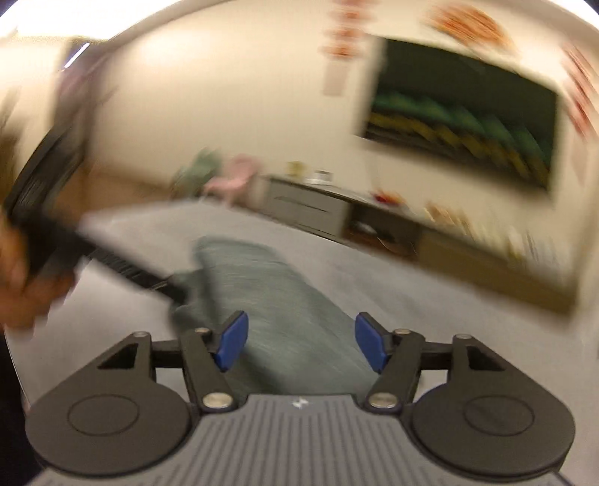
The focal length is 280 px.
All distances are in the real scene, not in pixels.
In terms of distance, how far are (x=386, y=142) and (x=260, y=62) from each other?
1.342 meters

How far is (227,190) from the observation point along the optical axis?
7.418ft

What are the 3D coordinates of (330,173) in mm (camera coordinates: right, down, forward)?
(257, -622, 2053)

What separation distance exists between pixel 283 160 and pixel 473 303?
1.963 metres

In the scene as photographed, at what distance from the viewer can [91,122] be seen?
3385 mm

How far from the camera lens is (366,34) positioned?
1.586 meters

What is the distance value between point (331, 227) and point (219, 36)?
2.256 m

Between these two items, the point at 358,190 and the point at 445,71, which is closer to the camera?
the point at 445,71

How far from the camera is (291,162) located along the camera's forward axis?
2.174 metres

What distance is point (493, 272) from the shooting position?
1.324 meters

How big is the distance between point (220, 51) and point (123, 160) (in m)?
2.065

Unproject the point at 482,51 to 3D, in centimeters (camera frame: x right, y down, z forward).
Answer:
(131.1, -144.2, 122.8)

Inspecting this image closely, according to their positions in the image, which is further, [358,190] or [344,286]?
[358,190]

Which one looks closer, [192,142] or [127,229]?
[127,229]

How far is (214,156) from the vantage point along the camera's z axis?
8.218 ft

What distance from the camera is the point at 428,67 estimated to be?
1.398 meters

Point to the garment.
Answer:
[269,291]

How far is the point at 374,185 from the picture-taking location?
6.291ft
